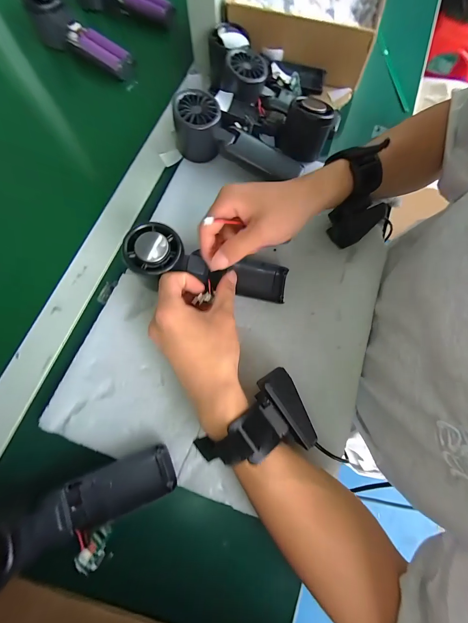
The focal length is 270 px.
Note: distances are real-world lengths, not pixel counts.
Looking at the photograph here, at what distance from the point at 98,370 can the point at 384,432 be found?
0.28 metres

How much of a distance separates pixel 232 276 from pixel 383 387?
0.598ft

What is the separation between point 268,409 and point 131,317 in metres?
0.17

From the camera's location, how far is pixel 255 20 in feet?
1.17

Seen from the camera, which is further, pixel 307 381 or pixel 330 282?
pixel 330 282

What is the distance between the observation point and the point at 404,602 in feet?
0.58

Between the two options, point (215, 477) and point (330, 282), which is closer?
point (215, 477)

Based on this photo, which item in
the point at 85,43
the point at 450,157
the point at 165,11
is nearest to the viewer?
the point at 450,157

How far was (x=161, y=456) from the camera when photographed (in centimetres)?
25.0

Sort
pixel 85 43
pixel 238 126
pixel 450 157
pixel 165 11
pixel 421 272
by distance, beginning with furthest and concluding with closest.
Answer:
pixel 165 11 → pixel 85 43 → pixel 238 126 → pixel 450 157 → pixel 421 272

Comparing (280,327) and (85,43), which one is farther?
(85,43)

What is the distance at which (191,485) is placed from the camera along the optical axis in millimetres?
253

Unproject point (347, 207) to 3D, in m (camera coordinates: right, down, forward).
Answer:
(0.122, -0.110, 0.285)

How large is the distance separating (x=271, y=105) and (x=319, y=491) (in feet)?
1.46

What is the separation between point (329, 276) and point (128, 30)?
53.8 centimetres

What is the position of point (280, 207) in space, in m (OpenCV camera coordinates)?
(0.042, -0.090, 0.238)

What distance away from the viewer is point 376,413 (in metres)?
0.27

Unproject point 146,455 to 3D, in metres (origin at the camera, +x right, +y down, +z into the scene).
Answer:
(-0.077, 0.130, 0.252)

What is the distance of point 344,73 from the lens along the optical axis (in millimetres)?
385

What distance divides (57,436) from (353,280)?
33.9 cm

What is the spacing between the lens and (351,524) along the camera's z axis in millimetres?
198

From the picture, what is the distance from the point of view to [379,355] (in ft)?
0.90

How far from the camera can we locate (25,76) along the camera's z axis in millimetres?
598
